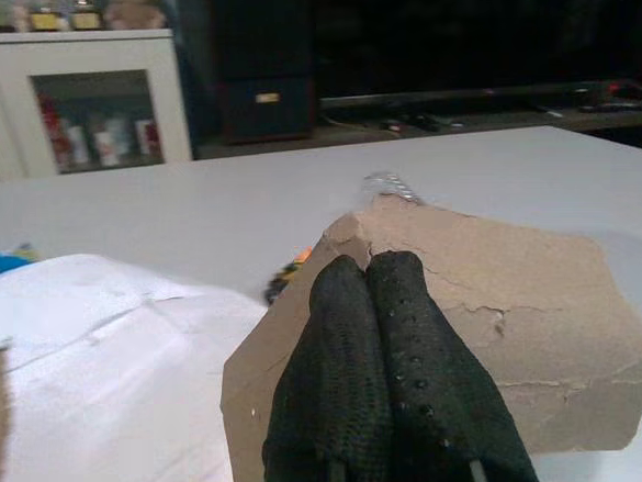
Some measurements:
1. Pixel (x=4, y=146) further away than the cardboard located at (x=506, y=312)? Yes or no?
Yes.
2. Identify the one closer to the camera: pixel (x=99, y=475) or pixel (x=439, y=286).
Pixel (x=439, y=286).
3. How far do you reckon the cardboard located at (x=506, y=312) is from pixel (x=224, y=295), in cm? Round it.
Roughly 17 centimetres.
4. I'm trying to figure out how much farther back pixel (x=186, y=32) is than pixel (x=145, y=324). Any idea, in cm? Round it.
Roughly 86 centimetres.
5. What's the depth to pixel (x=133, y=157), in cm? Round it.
Roughly 107 centimetres.
